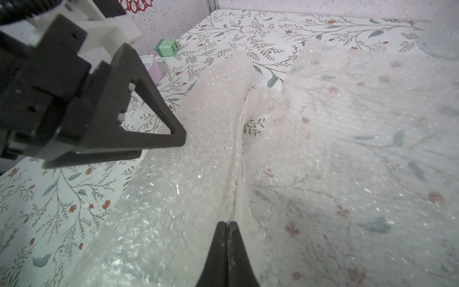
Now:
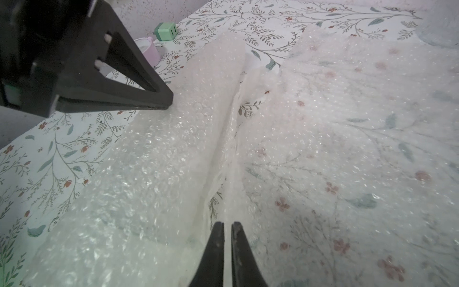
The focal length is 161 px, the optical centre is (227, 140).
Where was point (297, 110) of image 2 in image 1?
[303, 128]
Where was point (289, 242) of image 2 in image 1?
[301, 272]
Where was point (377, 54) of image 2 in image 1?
[379, 67]
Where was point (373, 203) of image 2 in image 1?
[387, 228]
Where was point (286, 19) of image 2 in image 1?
[286, 32]
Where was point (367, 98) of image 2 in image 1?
[373, 114]
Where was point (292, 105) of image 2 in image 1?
[297, 122]
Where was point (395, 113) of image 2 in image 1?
[403, 129]
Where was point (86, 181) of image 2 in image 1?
[91, 205]
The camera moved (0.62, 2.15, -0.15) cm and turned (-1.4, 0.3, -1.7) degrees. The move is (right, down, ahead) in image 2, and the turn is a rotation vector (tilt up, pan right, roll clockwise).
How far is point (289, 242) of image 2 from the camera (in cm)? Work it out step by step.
In image 1: (301, 272)
Lens distortion: small, but non-square pixels can throw off triangulation
Depth by eye ≈ 15.4 cm
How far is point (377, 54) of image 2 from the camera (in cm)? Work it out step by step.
In image 1: (379, 67)
Lens distortion: small, but non-square pixels can throw off triangulation
Depth by eye ≈ 26.3 cm
